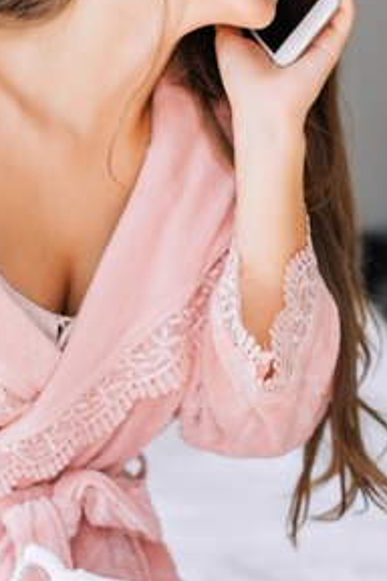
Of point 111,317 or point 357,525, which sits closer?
point 111,317

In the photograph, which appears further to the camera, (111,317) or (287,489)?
(287,489)

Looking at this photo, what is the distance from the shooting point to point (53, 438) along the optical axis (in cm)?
138

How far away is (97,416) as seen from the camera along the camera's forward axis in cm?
140

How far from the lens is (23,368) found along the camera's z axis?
4.37 feet

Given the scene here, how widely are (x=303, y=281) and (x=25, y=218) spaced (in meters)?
0.25

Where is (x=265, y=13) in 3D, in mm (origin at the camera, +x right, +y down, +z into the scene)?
(59, -230, 1338)

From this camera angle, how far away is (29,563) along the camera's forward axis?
1.22 meters

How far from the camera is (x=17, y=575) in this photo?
1162 millimetres

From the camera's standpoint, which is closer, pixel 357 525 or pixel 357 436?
pixel 357 436

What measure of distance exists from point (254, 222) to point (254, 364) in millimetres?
122

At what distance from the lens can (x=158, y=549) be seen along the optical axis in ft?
4.89

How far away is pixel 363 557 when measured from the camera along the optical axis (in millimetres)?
2287

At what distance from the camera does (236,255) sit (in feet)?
4.60

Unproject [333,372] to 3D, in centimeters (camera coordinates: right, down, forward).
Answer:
(13, 7, 148)

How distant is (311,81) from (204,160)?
12cm

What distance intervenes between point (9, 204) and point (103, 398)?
185 millimetres

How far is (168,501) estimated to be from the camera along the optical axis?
2432 millimetres

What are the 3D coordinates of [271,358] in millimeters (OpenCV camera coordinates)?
(66, 57, 1376)

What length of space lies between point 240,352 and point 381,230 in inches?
98.1

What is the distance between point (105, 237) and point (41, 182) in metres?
0.08
